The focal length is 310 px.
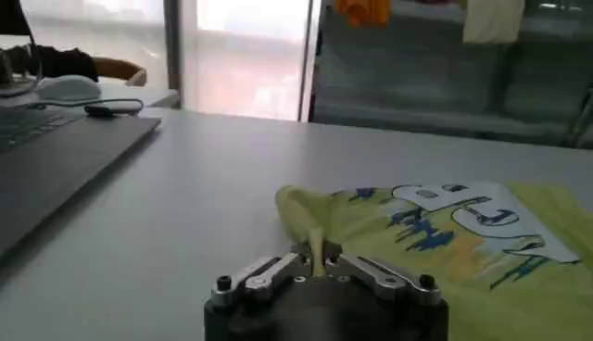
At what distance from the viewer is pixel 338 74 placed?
56.96 inches

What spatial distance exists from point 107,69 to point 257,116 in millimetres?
776

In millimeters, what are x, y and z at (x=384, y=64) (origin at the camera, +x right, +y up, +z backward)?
(411, 517, -1433)

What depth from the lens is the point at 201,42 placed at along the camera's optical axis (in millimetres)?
1602

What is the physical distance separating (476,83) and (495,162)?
1.202 meters

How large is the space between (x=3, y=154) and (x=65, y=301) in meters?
0.220

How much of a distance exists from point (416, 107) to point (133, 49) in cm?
147.5

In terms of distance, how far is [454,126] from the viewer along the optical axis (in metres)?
1.157

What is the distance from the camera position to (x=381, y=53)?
55.63 inches

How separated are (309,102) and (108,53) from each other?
129.6 cm

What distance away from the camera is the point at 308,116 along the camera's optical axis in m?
1.045

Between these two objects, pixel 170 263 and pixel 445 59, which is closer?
pixel 170 263

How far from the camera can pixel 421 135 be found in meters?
0.603

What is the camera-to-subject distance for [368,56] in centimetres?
141.7

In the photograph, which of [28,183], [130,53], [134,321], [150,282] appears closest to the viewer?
[134,321]

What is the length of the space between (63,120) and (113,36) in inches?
59.82

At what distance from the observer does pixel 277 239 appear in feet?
0.794

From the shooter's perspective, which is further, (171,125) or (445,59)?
(445,59)

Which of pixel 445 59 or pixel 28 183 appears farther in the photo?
pixel 445 59

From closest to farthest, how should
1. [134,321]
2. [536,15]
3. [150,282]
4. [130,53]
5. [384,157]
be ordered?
[134,321]
[150,282]
[384,157]
[536,15]
[130,53]

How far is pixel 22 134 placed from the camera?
347 millimetres

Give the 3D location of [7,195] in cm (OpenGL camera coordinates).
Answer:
(-22.1, -1.7, -23.2)

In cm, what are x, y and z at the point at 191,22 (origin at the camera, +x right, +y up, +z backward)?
(-54.8, 78.1, -156.6)
